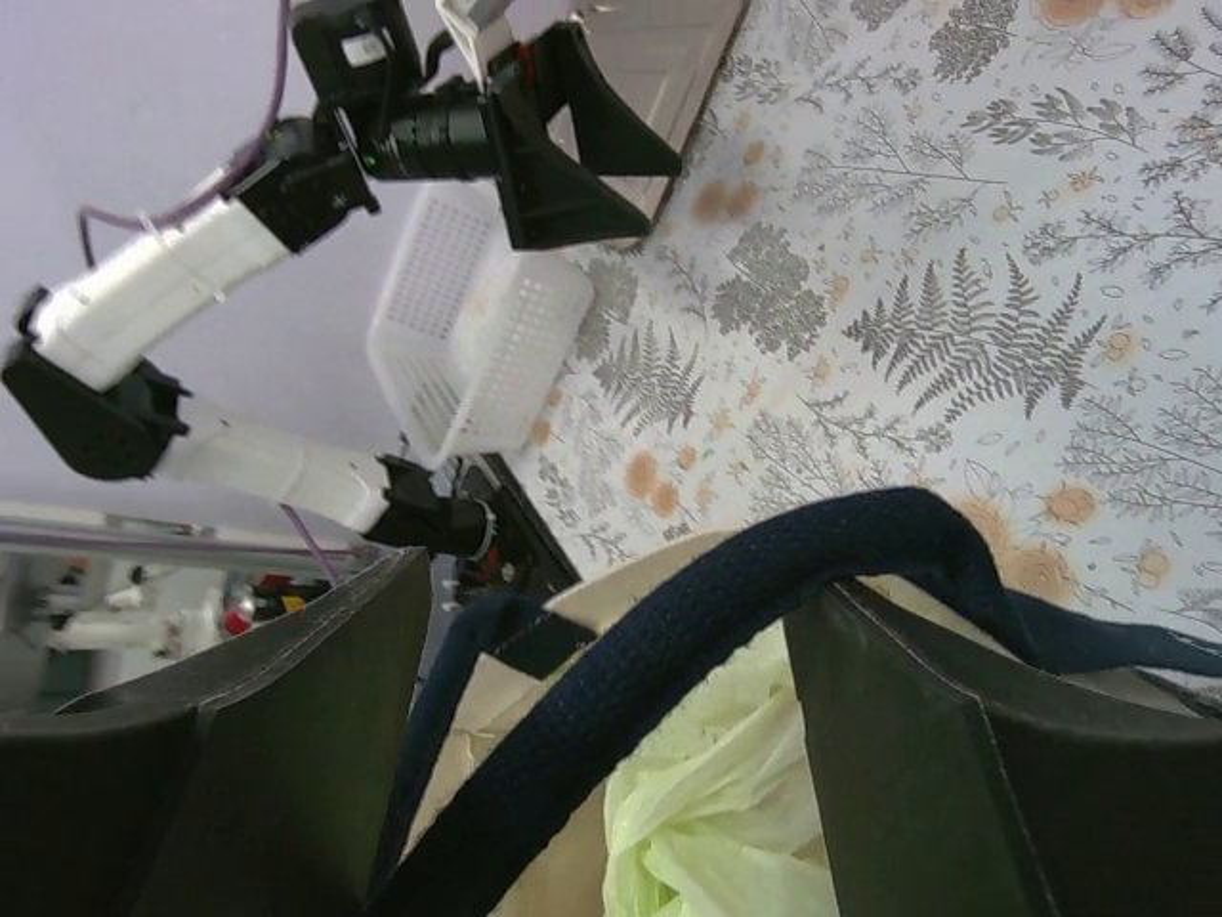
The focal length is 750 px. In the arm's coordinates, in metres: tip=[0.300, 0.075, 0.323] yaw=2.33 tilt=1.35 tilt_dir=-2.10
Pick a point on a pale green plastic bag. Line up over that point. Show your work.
Pale green plastic bag: pixel (711, 810)
Spot straight below the gripper: (1146, 655)
Gap right in the picture ≈ -0.064 m
Gap up in the picture ≈ -0.055 m
Picture right, in the arm's axes = (cos(yaw), sin(yaw)) = (cos(2.33), sin(2.33)) = (-0.688, 0.725)
Picture up, in the arm's axes = (-sin(yaw), cos(yaw)) = (-0.725, -0.688)
Move = gap right × picture right + gap up × picture up = -0.064 × (-0.688, 0.725) + (-0.055) × (-0.725, -0.688) = (0.084, -0.009) m
Goal = tip + move = (0.300, 0.075) + (0.084, -0.009) = (0.384, 0.066) m
Distance to move = √(0.084² + (-0.009)²) = 0.084 m
Lined up to begin with (within 0.02 m)? 0.084 ≥ 0.02, so no
